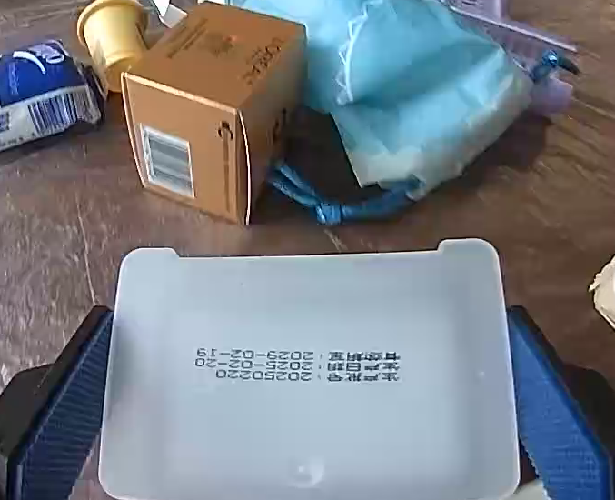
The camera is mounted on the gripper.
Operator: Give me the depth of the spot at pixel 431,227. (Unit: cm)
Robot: 21.9 cm.
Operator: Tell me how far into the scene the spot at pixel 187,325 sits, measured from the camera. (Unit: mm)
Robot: 108 mm.
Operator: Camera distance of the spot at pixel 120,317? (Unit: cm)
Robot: 11.0 cm.
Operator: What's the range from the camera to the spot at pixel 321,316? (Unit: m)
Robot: 0.107 m.
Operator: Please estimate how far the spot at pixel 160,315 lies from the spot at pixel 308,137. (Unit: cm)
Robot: 14.1 cm.
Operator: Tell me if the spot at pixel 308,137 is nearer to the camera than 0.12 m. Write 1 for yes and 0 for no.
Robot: 0
